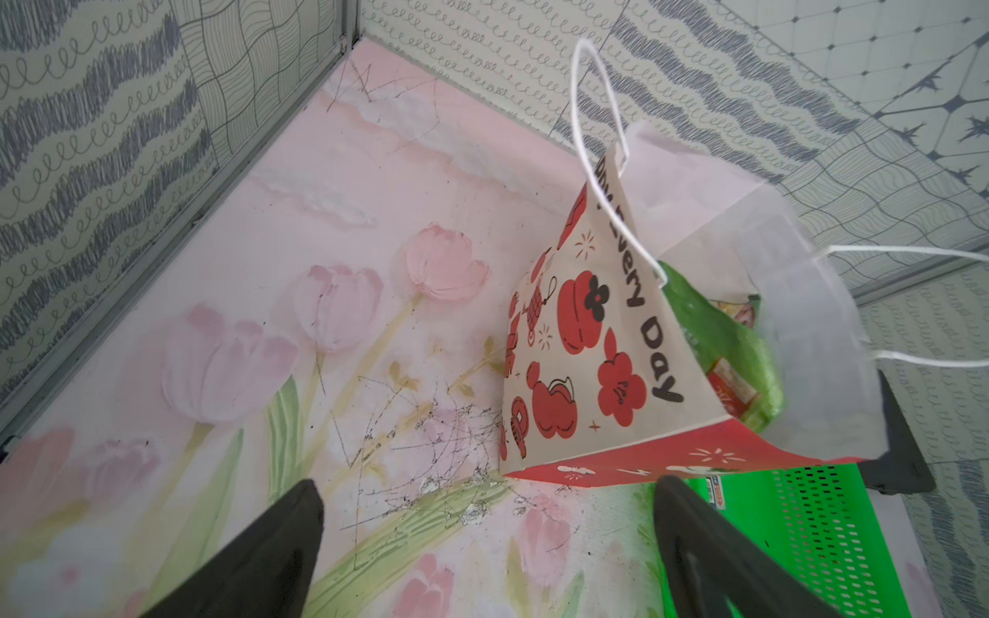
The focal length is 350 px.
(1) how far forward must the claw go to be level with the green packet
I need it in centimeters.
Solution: Estimated 7.8 centimetres.
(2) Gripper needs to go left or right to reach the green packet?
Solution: Hmm, right.
